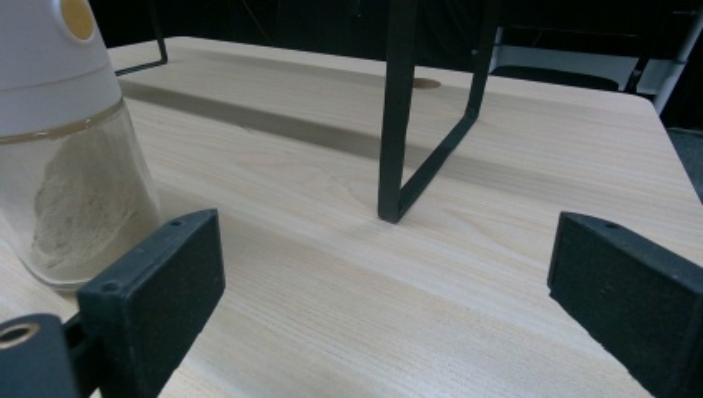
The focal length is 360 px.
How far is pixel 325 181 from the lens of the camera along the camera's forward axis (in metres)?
0.164

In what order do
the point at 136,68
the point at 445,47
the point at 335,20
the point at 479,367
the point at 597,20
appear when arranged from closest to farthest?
the point at 479,367
the point at 136,68
the point at 597,20
the point at 335,20
the point at 445,47

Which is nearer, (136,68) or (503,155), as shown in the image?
(503,155)

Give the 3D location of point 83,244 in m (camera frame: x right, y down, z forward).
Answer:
(-0.071, 0.012, 0.094)

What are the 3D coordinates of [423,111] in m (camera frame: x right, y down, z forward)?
(0.049, -0.058, 0.242)

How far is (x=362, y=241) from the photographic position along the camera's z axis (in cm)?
12.8

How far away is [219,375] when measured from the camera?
0.279 ft

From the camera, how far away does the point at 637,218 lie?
14.1 cm

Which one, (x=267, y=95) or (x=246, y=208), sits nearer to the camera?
(x=246, y=208)

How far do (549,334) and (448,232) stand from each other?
0.047m

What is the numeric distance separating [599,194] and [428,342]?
115 millimetres

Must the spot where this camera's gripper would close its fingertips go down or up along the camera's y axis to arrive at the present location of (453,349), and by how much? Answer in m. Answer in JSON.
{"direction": "down", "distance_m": 0.032}

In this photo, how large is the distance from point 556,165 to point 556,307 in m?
0.099

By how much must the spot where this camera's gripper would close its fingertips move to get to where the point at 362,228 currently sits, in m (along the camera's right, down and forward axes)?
(-0.005, 0.004, 0.022)

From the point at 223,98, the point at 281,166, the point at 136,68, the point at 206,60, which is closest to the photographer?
the point at 281,166

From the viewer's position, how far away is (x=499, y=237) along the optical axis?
130 millimetres

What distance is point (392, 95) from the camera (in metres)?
0.110

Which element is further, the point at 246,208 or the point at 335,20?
the point at 335,20

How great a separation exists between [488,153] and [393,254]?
0.099 m

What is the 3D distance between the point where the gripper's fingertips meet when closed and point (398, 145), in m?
0.026

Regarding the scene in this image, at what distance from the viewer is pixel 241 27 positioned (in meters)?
1.335

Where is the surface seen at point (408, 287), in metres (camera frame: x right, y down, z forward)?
(0.018, 0.027, 0.110)

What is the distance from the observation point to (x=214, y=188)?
0.158 metres

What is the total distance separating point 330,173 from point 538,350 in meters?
0.110

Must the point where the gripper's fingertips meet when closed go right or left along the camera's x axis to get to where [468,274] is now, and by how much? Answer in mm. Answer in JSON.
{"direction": "right", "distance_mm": 28}

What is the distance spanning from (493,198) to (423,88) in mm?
163

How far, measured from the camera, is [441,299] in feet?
0.348
